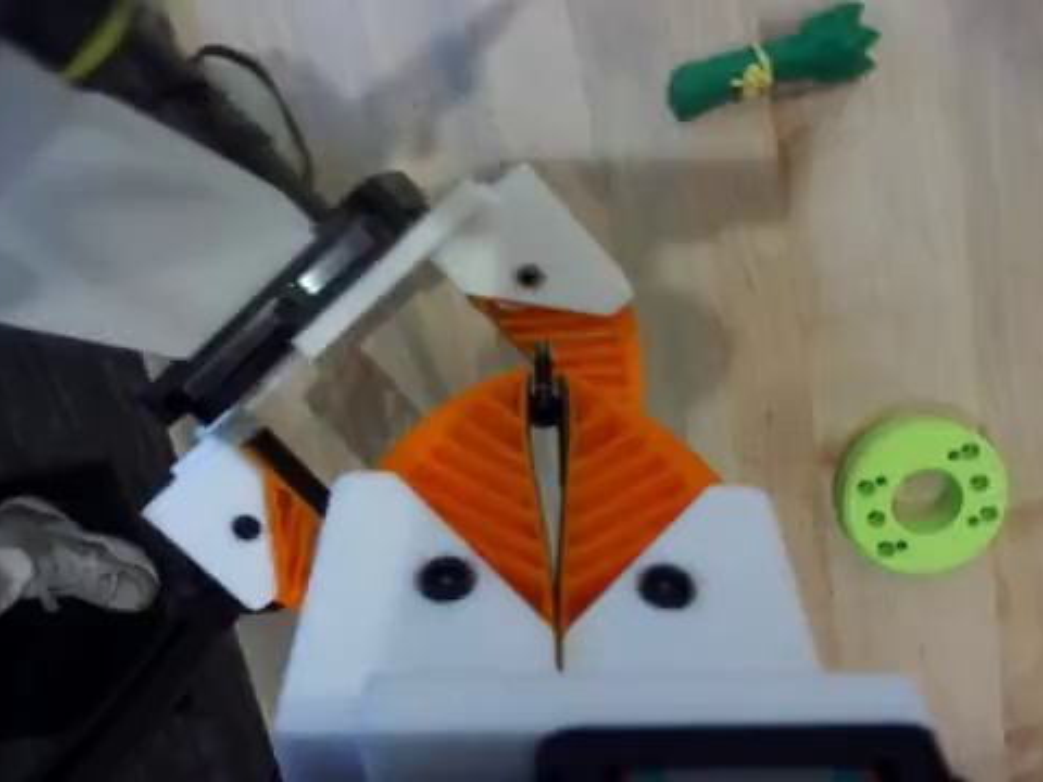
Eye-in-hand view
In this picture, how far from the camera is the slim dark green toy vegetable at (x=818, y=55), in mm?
About 376 millimeters.
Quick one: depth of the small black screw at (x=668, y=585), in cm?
The camera is 14.2 centimeters from the small black screw at (x=668, y=585).
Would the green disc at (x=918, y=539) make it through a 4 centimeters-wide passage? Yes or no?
No
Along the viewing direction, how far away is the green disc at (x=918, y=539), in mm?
About 435 millimeters from the camera.
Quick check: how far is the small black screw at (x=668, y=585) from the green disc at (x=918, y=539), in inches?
approx 13.8 inches
